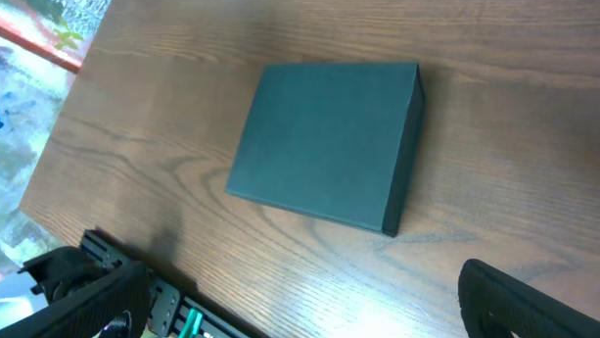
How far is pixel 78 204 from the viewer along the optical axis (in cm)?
68.5

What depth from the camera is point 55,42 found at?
2.696 ft

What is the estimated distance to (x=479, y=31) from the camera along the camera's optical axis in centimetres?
39.4

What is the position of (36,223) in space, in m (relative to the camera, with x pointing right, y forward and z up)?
(-0.624, 0.744, -0.130)

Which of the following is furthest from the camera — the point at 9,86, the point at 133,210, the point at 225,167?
the point at 9,86

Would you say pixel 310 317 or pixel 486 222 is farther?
pixel 310 317

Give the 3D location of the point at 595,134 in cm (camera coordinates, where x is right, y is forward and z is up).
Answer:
(29.6, 31.5, 3.4)

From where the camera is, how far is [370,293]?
37.3 cm

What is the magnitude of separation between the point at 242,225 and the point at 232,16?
0.410 metres

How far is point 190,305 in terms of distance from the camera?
1.501 ft

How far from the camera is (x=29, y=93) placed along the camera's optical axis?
0.805 meters

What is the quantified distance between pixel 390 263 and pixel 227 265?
0.783 ft

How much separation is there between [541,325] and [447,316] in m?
0.315

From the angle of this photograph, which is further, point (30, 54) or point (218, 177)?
point (30, 54)

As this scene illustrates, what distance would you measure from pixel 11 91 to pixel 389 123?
93.0 centimetres

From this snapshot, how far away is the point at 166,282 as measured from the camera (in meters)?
0.480

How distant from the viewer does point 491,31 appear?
15.23 inches

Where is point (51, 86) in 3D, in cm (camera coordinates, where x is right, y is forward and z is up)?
(-66.4, 83.8, 22.0)

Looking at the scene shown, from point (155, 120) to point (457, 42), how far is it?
552mm

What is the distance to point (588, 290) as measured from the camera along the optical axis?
289 mm

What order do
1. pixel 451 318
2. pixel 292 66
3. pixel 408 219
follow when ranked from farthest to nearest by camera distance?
pixel 292 66
pixel 408 219
pixel 451 318

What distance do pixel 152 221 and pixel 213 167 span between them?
160 mm
